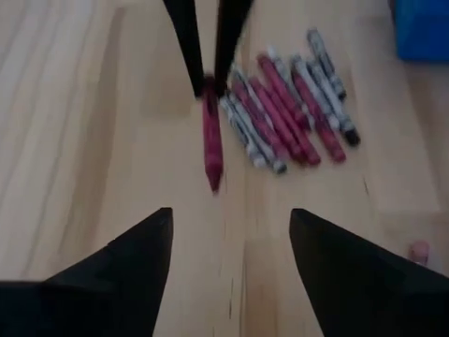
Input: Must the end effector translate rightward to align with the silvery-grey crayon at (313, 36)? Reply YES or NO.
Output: YES
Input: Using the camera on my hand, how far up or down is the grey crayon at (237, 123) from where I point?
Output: 0.8 cm up
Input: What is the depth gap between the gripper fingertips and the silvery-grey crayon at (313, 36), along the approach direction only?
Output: Roughly 20.2 cm
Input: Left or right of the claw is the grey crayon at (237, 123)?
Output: Right
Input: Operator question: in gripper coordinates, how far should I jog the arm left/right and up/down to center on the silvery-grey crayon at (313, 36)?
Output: 8.6 cm right, then 7.6 cm up
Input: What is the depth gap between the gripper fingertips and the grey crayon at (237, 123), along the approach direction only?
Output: Roughly 14.7 cm
